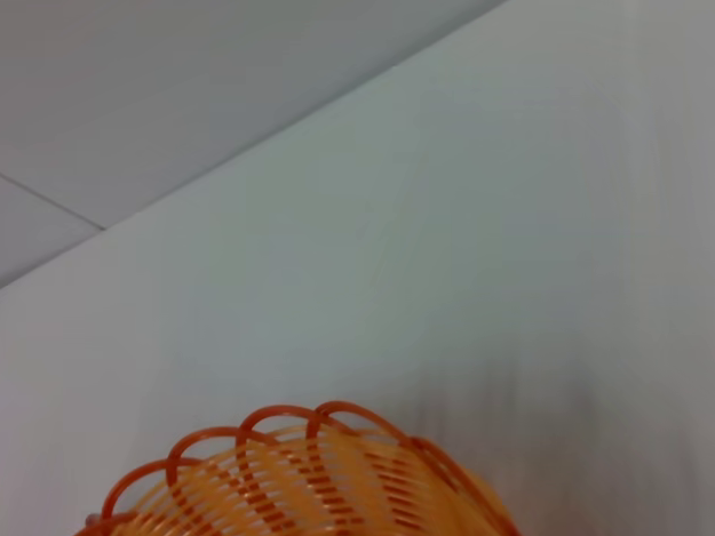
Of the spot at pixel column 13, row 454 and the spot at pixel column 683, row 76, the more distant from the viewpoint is the spot at pixel column 13, row 454.
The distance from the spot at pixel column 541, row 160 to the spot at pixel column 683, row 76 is six centimetres.
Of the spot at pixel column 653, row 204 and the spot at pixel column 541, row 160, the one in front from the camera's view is the spot at pixel column 653, row 204.
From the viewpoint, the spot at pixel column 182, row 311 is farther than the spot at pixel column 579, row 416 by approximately twenty centimetres.
